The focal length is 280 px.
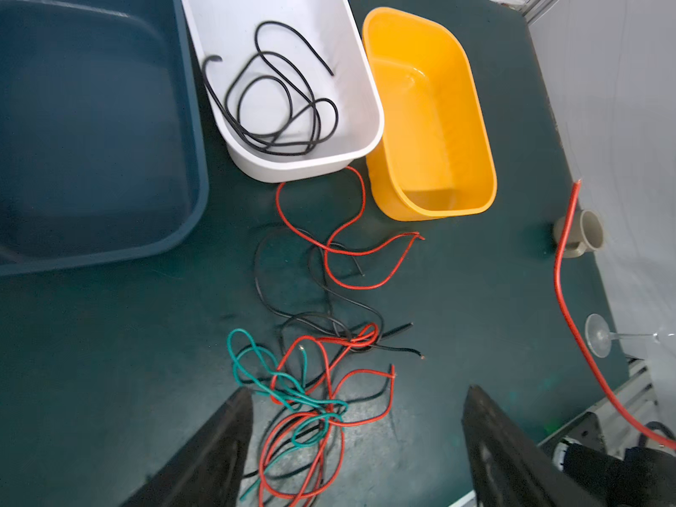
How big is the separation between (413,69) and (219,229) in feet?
1.145

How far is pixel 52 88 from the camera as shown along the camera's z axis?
0.812 feet

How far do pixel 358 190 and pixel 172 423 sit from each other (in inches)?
10.89

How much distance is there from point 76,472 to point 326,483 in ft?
0.636

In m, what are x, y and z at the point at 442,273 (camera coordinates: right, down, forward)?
(0.140, 0.025, 0.372)

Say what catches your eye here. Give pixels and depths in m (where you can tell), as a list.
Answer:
- loose black cable [280, 101]
- grey cup [579, 232]: 0.424 m

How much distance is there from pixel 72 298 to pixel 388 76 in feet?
1.362

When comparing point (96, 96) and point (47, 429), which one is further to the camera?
point (96, 96)

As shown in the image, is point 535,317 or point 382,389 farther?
point 535,317

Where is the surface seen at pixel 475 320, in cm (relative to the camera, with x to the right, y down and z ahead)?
(18.9, 8.4, 38.0)

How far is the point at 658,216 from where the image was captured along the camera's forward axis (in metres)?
0.466

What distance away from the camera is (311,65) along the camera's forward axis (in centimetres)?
34.5

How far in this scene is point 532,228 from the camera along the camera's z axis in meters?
0.458

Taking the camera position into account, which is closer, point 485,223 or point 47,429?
point 47,429

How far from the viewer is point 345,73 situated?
1.066 feet

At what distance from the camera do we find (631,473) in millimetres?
300

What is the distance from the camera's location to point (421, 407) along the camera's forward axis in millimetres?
328

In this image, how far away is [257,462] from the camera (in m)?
0.261
